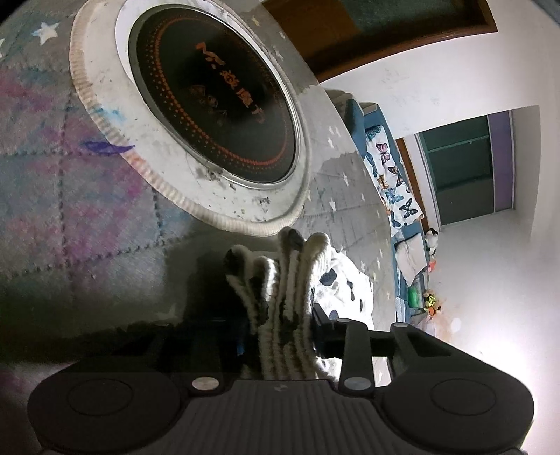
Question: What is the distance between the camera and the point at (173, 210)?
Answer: roughly 141 mm

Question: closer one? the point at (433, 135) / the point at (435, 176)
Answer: the point at (433, 135)

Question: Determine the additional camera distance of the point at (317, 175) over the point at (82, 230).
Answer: roughly 244 mm

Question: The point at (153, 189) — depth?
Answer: roughly 130 mm

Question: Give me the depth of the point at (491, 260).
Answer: roughly 2673 mm

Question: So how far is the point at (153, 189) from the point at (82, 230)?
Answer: roughly 49 mm

